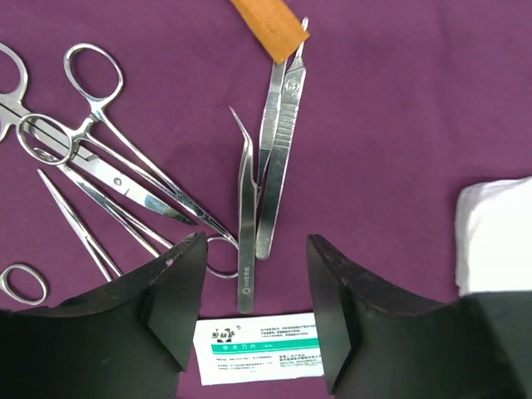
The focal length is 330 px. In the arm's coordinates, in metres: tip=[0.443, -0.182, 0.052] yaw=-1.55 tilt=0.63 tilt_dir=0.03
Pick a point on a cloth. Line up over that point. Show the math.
Cloth: pixel (416, 103)
Where the gripper would land: (258, 220)
Error right in the image ≈ 0.079 m
Error up in the image ≈ 0.059 m
Image right, in the arm's axes = (cos(yaw), sin(yaw)) = (cos(-1.55), sin(-1.55)) = (0.021, -1.000)
Image up, in the arm's axes = (-sin(yaw), cos(yaw)) = (1.000, 0.021)
Move = error right × image right + error up × image up = 0.079 × (0.021, -1.000) + 0.059 × (1.000, 0.021) = (0.061, -0.078) m
New position = tip + move = (0.443, -0.182) + (0.061, -0.078) = (0.504, -0.260) m
Distance to move = √(0.061² + (-0.078)²) = 0.099 m
Lined up before moving (within 0.02 m)? 0.099 ≥ 0.02, so no
